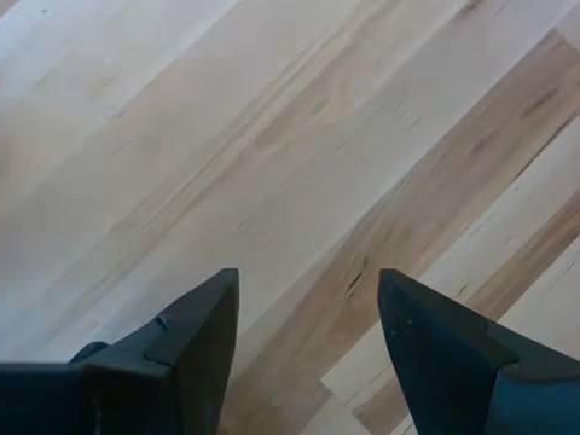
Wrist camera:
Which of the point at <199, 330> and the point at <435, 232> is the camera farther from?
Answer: point at <435, 232>
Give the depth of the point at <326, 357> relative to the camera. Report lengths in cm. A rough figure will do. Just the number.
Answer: 20
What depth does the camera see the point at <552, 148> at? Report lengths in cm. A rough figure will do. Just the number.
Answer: 22
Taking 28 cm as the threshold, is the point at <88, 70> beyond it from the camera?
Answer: No
